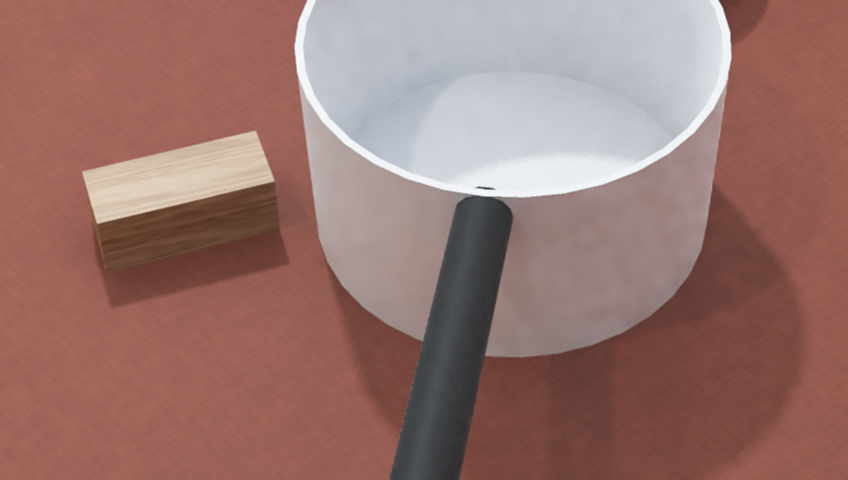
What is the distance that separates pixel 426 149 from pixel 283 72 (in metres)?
0.09

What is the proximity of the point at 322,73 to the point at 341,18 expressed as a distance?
0.080 ft

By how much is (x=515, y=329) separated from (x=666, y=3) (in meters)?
0.15

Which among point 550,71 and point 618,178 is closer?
point 618,178

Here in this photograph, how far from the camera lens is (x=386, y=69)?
929mm

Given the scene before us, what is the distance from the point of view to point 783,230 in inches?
35.11

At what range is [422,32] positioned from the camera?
0.93 m

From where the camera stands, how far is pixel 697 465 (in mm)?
811

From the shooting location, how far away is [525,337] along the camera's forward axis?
84.0 centimetres

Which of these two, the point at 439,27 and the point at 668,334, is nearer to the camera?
the point at 668,334

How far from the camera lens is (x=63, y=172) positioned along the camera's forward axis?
36.43 inches

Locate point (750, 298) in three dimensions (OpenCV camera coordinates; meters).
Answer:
(0.133, 0.024, 0.867)

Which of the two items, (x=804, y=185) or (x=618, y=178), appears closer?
(x=618, y=178)

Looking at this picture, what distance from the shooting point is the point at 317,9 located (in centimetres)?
85.8

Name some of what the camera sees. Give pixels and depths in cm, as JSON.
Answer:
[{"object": "pot", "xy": [508, 132], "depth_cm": 92.9}]

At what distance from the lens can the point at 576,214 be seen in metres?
0.79

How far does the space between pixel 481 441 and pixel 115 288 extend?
0.557 ft

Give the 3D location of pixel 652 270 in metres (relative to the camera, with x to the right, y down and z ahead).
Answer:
(0.090, 0.012, 0.839)
